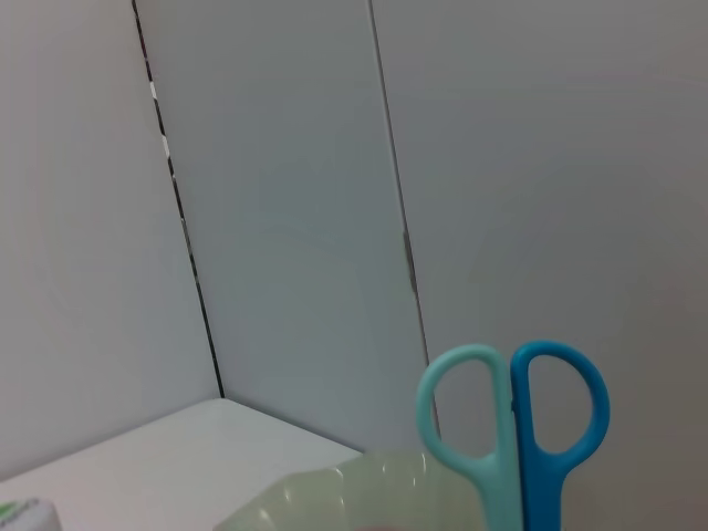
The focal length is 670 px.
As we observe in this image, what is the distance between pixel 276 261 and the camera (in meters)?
0.66

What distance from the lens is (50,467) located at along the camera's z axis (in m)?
0.72

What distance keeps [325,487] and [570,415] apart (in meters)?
0.18

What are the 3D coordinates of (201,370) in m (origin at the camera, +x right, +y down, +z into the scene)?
(-0.199, 0.129, 0.839)

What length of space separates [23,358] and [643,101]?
656mm

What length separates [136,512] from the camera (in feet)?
1.94

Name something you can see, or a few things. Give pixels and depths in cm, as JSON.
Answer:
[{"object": "fruit plate", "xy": [332, 492], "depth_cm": 47.8}]

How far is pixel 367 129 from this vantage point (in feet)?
1.64

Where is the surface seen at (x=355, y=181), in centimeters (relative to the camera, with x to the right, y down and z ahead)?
(-0.5, -6.7, 52.8)

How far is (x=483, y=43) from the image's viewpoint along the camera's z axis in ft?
1.31

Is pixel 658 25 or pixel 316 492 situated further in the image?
pixel 316 492

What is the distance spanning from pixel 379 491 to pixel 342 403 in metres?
0.17

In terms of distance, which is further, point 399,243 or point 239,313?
point 239,313

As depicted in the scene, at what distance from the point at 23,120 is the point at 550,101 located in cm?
55.9

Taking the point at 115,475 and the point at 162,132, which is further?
the point at 162,132

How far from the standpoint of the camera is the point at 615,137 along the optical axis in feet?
1.16

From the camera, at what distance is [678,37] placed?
1.037 ft

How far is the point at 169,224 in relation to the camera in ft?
2.62
